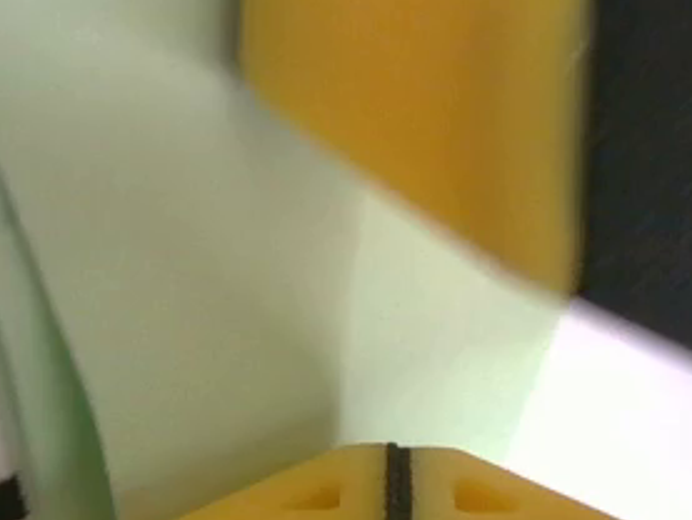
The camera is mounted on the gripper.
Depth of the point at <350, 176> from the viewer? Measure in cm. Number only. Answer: 10.2
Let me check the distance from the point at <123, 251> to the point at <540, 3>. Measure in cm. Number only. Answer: 4.5
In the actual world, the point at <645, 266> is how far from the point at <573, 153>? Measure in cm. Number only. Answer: 0.9
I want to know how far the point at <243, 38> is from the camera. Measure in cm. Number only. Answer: 8.8
